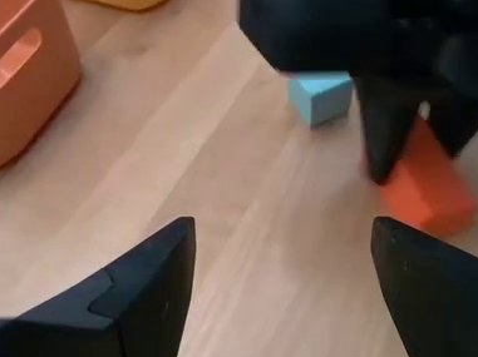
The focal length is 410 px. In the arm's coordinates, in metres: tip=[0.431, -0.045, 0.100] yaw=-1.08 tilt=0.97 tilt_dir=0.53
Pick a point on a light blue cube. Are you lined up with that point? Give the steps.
Light blue cube: at (321, 95)
Where the gripper would land if lowered vertically: (278, 335)
Gap right in the image ≈ 0.031 m
Gap up in the image ≈ 0.128 m
Image right, in the arm's axes = (cos(yaw), sin(yaw)) = (cos(-1.08), sin(-1.08)) = (0.471, -0.882)
Image up, in the arm's axes = (-sin(yaw), cos(yaw)) = (0.882, 0.471)
Move = gap right * image right + gap up * image up = 0.031 * (0.471, -0.882) + 0.128 * (0.882, 0.471) = (0.127, 0.033) m
Target = tip + move = (0.431, -0.045) + (0.127, 0.033) = (0.558, -0.012) m
Length of the move = sqrt(0.127^2 + 0.033^2) = 0.131 m
Lined up (within 0.02 m)? 0.131 >= 0.02, so no
